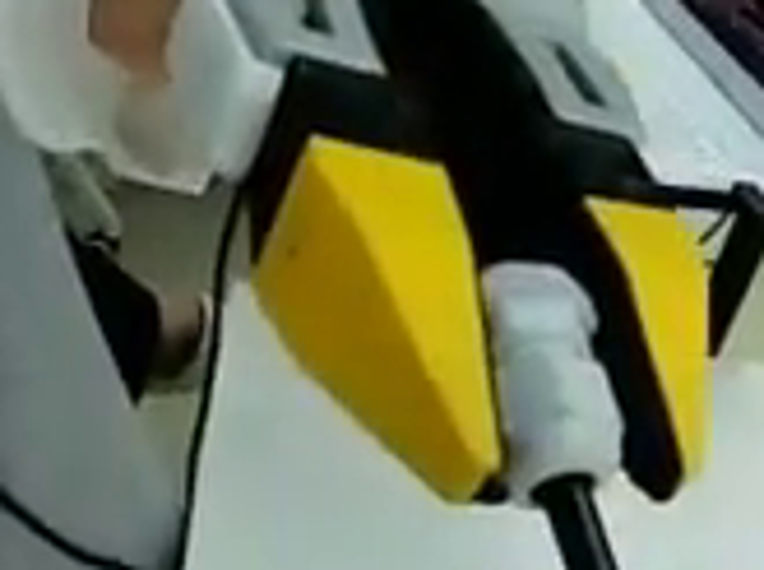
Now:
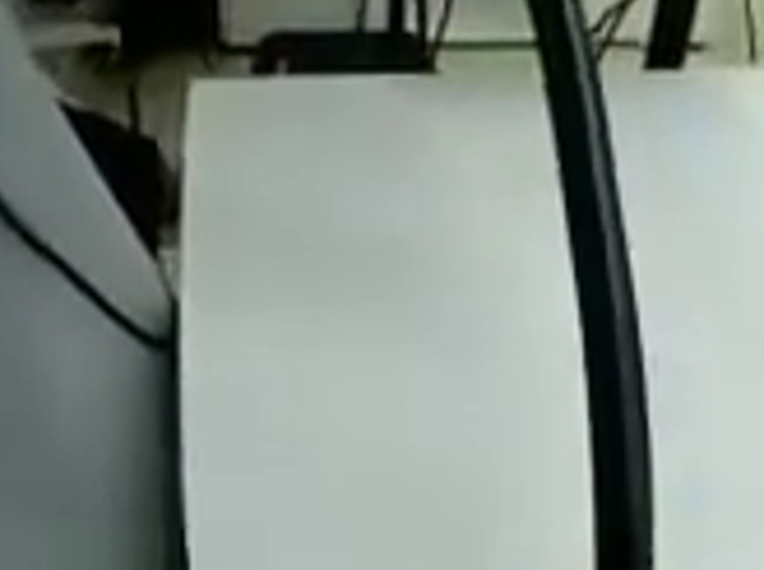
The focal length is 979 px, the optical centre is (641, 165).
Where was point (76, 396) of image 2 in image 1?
out of view
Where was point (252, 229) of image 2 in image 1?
[274, 464]
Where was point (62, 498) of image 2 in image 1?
out of view
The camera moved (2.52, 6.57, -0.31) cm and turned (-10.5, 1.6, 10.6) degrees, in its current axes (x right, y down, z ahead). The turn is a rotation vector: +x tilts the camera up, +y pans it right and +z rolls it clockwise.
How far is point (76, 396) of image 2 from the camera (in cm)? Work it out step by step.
Match in image 1: out of view, so can't triangulate
Depth ≈ 32.0 cm
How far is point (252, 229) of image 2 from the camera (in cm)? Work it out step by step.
Match in image 1: (274, 464)
Lens distortion: too large to triangulate
Depth ≈ 46.9 cm
